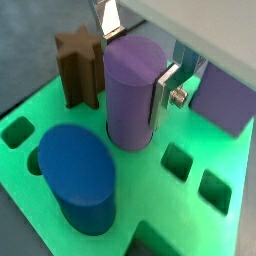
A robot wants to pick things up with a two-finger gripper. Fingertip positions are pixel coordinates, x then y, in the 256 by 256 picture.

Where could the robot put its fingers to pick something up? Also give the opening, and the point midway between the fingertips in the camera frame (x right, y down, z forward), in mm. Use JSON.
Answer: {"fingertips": [[23, 203], [136, 182]], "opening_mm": 82, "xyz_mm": [-31, 36, 116]}

